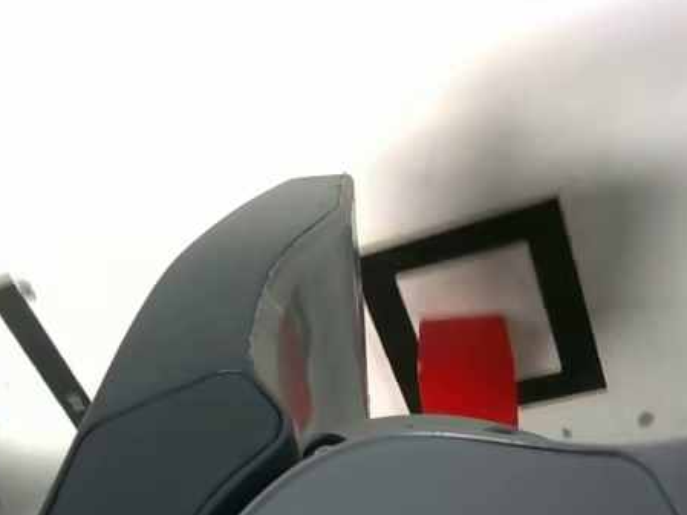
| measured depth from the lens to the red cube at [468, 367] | 0.250 metres |
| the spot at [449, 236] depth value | 0.267 metres |
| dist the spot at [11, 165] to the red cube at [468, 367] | 0.230 metres |
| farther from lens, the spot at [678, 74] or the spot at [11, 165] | the spot at [11, 165] |
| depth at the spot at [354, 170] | 0.260 metres |
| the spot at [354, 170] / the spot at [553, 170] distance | 0.084 metres |
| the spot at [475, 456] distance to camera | 0.059 metres |
